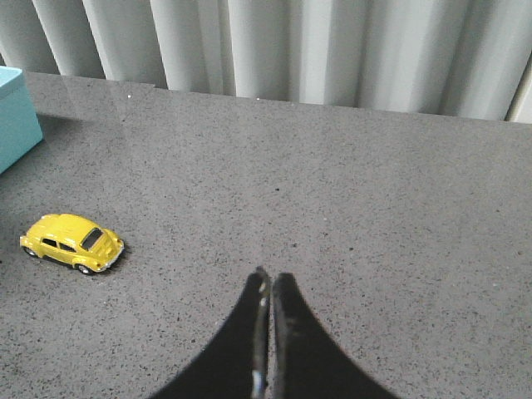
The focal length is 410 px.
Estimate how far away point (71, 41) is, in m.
0.719
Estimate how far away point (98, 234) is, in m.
0.416
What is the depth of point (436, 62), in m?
0.591
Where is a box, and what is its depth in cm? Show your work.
Pixel: (17, 116)
Edge pixels: (21, 70), (21, 157)
Apparent size = 157 - 70 = 87 px
Real size ≈ 11.5 cm
Distance = focal length * real size / apparent size = 410 * 11.5 / 87 = 54.2 cm
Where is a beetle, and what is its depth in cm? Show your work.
Pixel: (73, 242)
Edge pixels: (30, 227), (120, 257)
Apparent size = sqrt((120 - 30)^2 + (257 - 227)^2) = 95 px
Real size ≈ 9.8 cm
Distance = focal length * real size / apparent size = 410 * 9.8 / 95 = 42.3 cm
